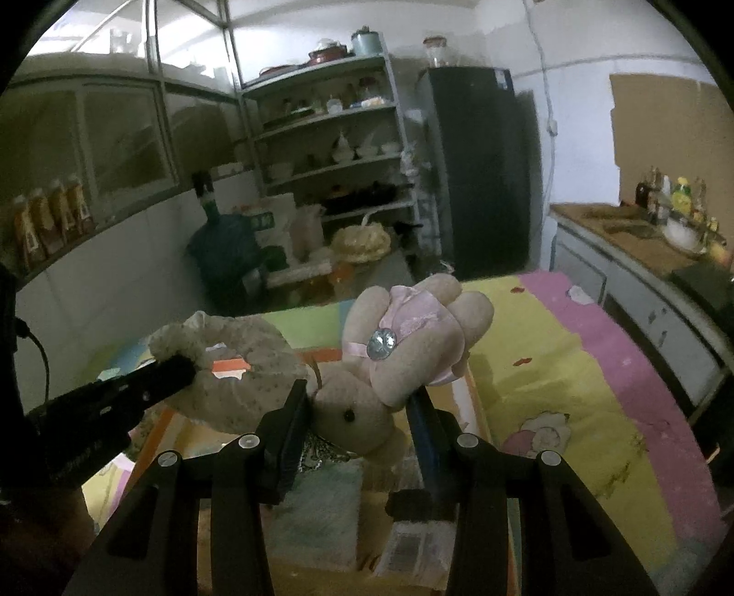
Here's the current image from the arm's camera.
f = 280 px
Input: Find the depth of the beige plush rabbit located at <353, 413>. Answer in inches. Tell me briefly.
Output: I'd estimate 4.2 in.
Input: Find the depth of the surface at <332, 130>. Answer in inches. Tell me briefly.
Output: I'd estimate 67.5 in.
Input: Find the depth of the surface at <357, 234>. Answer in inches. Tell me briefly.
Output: I'd estimate 46.6 in.
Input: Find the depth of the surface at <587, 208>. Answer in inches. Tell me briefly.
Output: I'd estimate 28.8 in.
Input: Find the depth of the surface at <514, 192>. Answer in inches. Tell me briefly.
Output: I'd estimate 61.5 in.
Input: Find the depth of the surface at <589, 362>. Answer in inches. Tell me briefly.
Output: I'd estimate 8.1 in.
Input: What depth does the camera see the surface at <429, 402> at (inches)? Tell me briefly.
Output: Estimated at 3.9 in.
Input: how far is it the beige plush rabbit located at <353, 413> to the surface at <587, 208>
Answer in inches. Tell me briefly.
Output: I'd say 44.1 in.
